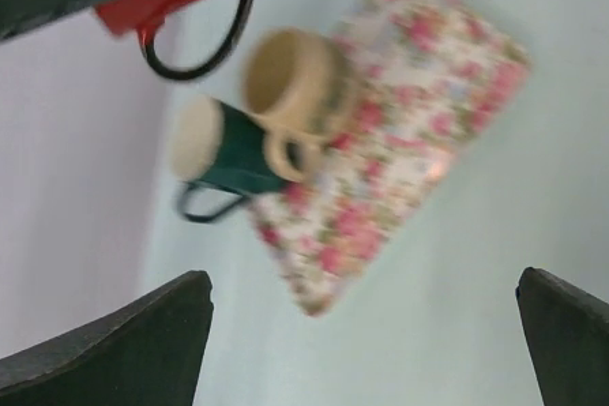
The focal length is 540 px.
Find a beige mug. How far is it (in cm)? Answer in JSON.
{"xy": [300, 83], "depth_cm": 44.4}
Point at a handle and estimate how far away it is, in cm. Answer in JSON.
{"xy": [146, 34], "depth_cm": 24.6}
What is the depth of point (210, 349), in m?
0.600
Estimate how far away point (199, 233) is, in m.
0.655
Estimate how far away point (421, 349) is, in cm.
42.4
